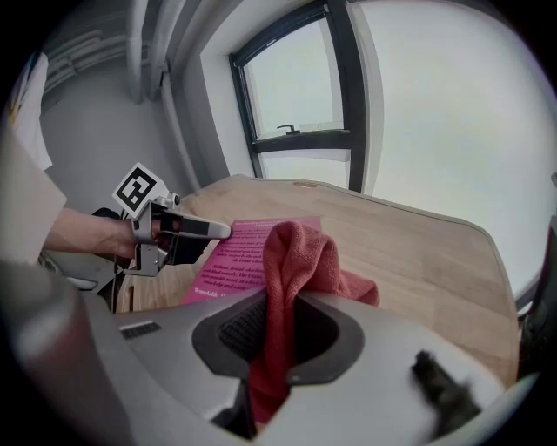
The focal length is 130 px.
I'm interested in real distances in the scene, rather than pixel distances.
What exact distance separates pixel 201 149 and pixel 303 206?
1.468m

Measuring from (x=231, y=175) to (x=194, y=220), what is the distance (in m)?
1.029

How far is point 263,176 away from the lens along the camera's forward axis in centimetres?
127.7

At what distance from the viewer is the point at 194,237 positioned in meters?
0.166

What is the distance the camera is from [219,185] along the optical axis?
2.604 ft

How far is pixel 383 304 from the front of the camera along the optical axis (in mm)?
134

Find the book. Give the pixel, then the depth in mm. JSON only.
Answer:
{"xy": [248, 250], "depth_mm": 172}

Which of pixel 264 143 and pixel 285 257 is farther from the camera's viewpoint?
pixel 264 143

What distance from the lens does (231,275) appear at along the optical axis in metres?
0.142

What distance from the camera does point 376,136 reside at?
20.01 inches

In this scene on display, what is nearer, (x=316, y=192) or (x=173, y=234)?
(x=173, y=234)

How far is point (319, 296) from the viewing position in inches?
3.22

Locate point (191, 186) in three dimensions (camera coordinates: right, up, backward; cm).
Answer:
(-107.8, 42.0, -137.3)

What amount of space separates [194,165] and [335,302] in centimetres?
174.2

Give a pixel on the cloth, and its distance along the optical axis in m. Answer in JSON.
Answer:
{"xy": [291, 258], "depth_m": 0.094}

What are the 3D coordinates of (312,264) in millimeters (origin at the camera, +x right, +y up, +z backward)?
(22, -30, -89)

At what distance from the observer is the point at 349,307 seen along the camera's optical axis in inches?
2.56

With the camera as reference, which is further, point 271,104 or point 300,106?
point 271,104

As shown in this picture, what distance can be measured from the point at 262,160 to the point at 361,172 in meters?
0.900
